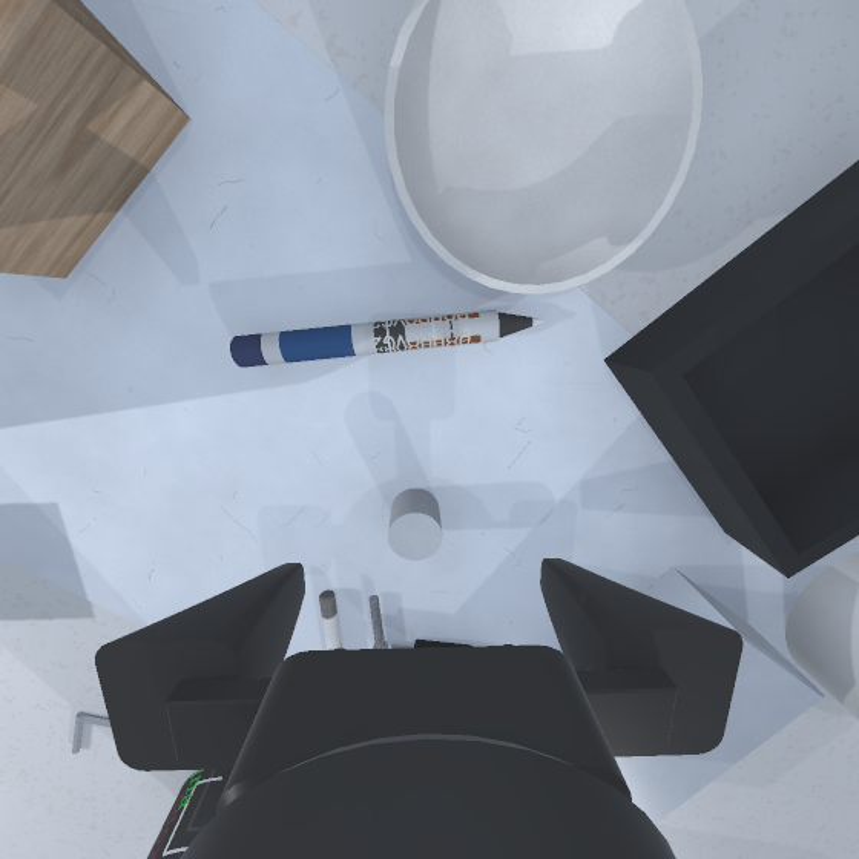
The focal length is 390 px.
Before approaching the bowl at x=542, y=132, how far must I move horizontally and vertically to be lined up?
0.043 m to the right, 0.150 m up

Before approaching the cap, how far must I move horizontally and vertically to be lined up?
0.003 m to the left, 0.005 m up

Before approaching the marker at x=376, y=338, how far must I move horizontally and vertically to be lined up?
0.017 m to the left, 0.079 m up

Before approaching the bolt, how far must I move horizontally and vertically to be lined up?
0.022 m to the left, 0.060 m down

